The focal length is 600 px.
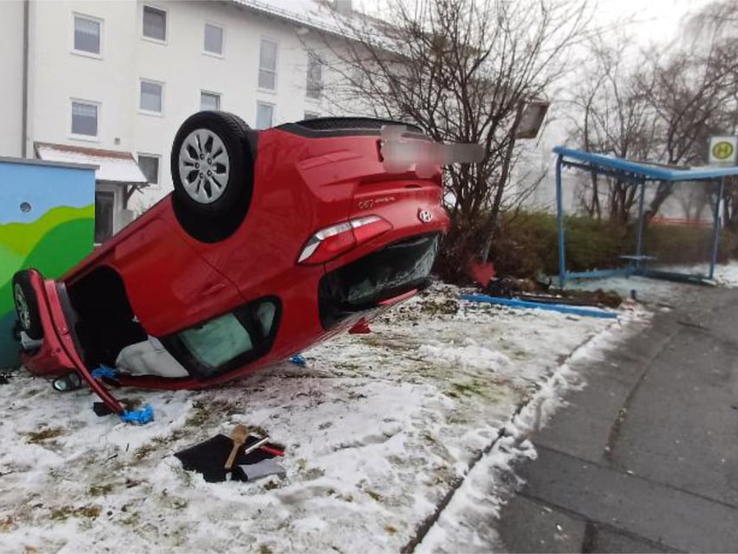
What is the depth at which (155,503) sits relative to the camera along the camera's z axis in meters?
2.80

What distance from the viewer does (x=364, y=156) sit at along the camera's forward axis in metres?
3.24

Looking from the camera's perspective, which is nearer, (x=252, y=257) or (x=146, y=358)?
(x=252, y=257)

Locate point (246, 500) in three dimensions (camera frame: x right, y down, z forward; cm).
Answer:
(-59, 107, 287)

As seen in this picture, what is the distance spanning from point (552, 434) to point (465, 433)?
0.74 m

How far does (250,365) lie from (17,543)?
1639 millimetres

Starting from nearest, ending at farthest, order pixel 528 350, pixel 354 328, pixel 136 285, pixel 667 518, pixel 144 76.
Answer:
1. pixel 667 518
2. pixel 136 285
3. pixel 354 328
4. pixel 528 350
5. pixel 144 76

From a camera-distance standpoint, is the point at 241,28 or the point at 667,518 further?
the point at 241,28

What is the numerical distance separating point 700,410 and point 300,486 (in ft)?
12.3

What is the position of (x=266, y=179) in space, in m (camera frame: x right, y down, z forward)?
(-0.56, -0.53, 3.28)

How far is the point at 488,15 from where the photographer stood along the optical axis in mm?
9498

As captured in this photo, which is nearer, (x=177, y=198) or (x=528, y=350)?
(x=177, y=198)

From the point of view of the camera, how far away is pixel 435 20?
9539mm

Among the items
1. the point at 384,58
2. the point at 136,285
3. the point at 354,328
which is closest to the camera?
the point at 136,285

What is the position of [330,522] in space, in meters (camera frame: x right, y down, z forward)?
(-0.18, 1.13, 2.75)

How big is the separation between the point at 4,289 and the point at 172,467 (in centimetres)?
242

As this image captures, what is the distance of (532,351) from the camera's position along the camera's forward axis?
20.3 feet

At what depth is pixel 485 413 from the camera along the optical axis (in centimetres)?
433

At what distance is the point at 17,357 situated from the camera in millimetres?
4691

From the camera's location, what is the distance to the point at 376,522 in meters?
2.79

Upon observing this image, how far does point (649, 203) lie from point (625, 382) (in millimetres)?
9241

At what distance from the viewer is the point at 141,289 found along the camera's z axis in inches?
153

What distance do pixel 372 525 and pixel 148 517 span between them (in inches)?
39.9
